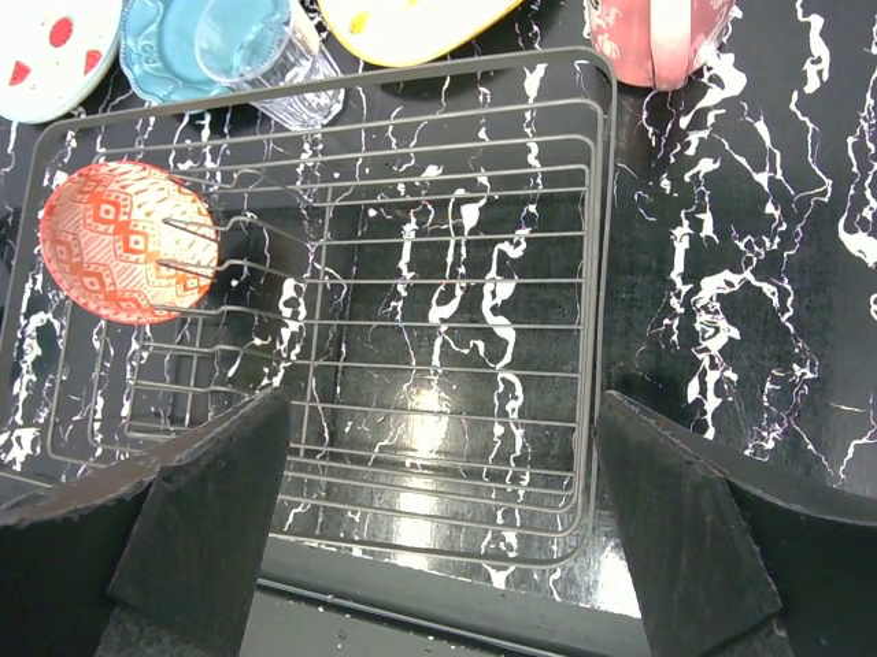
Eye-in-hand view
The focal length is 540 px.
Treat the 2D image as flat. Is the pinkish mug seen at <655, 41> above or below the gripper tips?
Above

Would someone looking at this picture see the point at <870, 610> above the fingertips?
No

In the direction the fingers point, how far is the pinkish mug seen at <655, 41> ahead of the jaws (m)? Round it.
0.20

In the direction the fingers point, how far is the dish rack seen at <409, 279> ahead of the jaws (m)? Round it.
0.21

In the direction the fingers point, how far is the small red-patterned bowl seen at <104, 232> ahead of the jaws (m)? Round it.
0.21

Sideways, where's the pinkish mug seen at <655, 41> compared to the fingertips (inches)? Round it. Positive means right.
4

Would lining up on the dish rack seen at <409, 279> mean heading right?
No

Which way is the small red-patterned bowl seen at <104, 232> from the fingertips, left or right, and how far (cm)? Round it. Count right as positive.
-23

